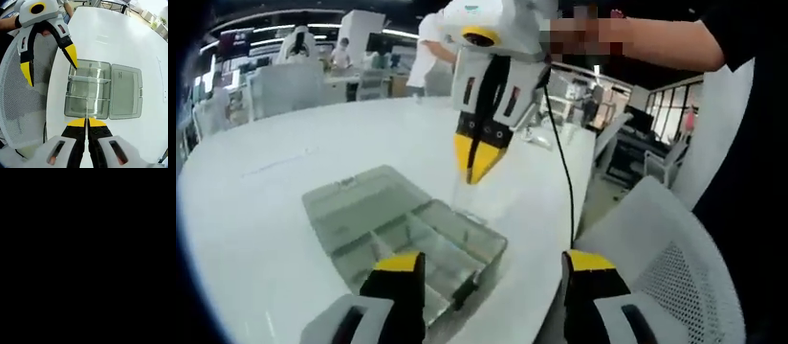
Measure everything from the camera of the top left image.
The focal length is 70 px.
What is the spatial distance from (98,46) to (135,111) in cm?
27.8

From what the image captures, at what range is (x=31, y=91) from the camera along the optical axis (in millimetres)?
208

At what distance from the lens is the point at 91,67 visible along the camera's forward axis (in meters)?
0.246

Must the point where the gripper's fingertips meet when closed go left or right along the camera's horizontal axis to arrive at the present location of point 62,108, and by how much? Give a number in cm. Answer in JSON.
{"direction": "left", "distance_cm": 8.0}

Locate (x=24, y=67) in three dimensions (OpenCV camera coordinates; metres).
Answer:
(-0.109, -0.031, 0.099)

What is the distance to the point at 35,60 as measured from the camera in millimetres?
211

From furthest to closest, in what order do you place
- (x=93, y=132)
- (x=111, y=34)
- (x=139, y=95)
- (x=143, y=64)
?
(x=111, y=34) → (x=143, y=64) → (x=139, y=95) → (x=93, y=132)

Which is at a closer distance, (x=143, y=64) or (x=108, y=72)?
(x=108, y=72)

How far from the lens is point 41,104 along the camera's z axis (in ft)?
0.818

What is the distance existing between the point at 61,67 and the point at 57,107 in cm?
13.6

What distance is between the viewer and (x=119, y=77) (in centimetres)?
20.9

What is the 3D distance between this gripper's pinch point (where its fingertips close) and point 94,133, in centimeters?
6.2

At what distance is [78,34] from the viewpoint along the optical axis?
0.284 meters

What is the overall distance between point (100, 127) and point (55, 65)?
0.811 feet

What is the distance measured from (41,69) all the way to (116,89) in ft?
0.888

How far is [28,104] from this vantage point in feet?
0.623

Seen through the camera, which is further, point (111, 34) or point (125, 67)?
point (111, 34)

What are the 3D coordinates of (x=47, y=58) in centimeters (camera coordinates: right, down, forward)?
(-15.0, -10.6, 26.1)

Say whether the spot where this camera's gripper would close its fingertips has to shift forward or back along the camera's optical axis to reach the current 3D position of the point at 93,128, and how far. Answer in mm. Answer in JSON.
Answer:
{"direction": "back", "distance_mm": 53}

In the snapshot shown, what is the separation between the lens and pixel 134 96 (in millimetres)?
196

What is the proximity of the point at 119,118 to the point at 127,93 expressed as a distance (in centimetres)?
8.1

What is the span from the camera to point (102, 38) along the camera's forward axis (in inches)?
11.00

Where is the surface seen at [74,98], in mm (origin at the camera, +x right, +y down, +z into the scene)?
(-30, 46, 228)

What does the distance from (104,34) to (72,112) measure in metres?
0.365

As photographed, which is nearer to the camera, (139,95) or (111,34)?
(139,95)

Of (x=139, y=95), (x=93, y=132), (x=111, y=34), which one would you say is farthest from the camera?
(x=111, y=34)

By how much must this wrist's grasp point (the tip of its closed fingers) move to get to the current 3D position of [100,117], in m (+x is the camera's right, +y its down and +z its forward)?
(0.034, 0.034, 0.055)
